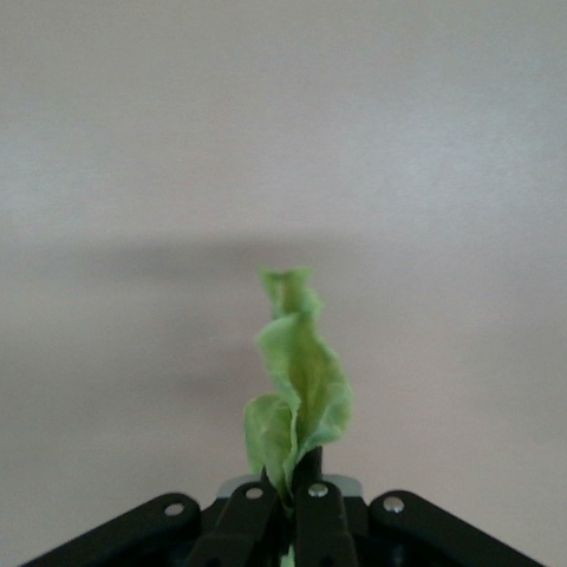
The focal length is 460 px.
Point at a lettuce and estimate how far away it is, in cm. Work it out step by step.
Location: (292, 419)
Edge pixels: (287, 502), (312, 290)
Size in pixels = √((312 − 287)² + (502 − 290)²) = 213 px
Physical size ≈ 6.3 cm
Distance = focal length × physical size ÷ size in pixels = 460 × 6.3 ÷ 213 = 13.6 cm
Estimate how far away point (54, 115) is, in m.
0.328
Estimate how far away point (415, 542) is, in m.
0.097
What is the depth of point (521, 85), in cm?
31.8
